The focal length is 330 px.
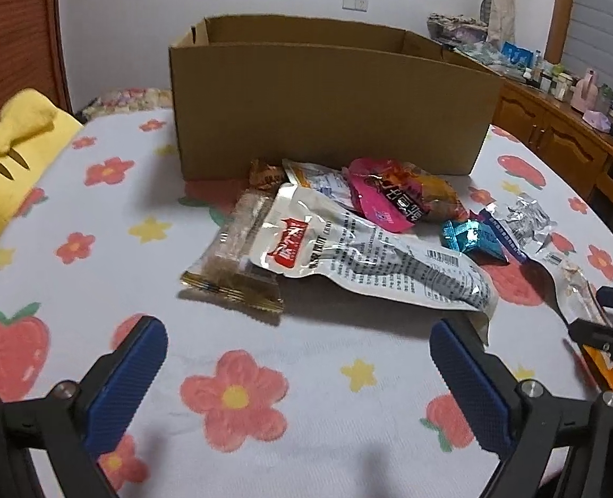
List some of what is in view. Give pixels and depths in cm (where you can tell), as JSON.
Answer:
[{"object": "yellow plush cushion", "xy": [1, 171]}, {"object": "open cardboard box", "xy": [331, 108], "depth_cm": 24.8}, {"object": "flower-print cloth", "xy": [250, 474], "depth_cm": 12.5}, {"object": "red label", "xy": [289, 243], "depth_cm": 19.4}, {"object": "brown bar", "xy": [235, 261], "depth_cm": 18.9}]

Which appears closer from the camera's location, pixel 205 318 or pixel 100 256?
pixel 205 318

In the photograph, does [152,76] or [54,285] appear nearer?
[54,285]

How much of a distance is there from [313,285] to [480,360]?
0.448ft

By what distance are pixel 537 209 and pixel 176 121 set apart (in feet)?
1.14

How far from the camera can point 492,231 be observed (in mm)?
244

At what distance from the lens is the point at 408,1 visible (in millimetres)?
1651

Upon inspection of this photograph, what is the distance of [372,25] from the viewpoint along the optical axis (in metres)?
0.39

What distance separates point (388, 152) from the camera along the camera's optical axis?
0.955ft

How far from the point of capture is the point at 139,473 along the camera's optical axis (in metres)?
0.11

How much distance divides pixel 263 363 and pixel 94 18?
2260mm

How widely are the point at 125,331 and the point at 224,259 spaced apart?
0.08m

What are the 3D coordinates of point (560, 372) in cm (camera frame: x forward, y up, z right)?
(16.7, -9.1, 18.0)

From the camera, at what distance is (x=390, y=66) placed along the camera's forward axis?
0.23 meters

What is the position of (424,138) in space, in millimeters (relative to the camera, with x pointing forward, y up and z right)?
(286, 104, 114)

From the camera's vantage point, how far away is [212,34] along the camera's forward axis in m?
0.36

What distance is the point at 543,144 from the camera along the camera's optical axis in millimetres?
1153

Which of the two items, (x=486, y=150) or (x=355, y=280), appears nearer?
(x=355, y=280)
